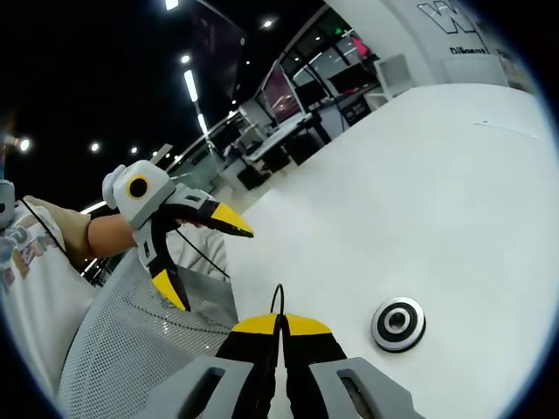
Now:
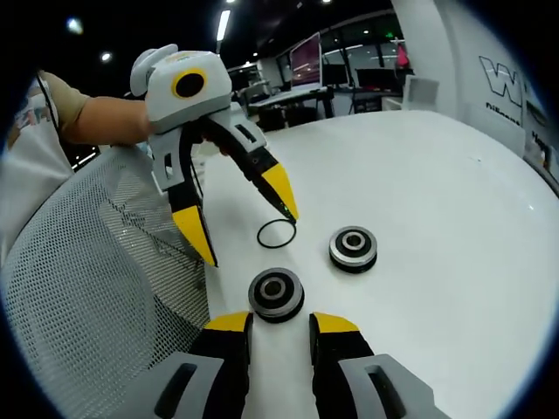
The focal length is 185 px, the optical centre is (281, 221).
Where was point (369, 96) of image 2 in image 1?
[352, 99]
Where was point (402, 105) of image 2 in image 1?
[384, 94]
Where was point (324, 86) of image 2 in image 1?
[307, 113]
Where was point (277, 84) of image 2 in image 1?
[266, 122]
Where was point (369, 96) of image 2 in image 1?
[352, 100]
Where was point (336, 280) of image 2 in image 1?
[387, 359]
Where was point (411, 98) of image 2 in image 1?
[389, 82]
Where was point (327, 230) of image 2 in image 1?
[366, 301]
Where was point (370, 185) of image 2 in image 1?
[399, 219]
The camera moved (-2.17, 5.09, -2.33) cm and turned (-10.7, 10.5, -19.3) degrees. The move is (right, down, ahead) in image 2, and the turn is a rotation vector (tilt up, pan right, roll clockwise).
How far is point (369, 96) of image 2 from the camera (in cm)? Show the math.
Match in image 1: (352, 100)
Lens distortion: too large to triangulate
Depth by eye: about 144.9 cm
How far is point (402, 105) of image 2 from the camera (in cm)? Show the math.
Match in image 1: (384, 94)
Lens distortion: too large to triangulate
Depth by eye: about 110.8 cm
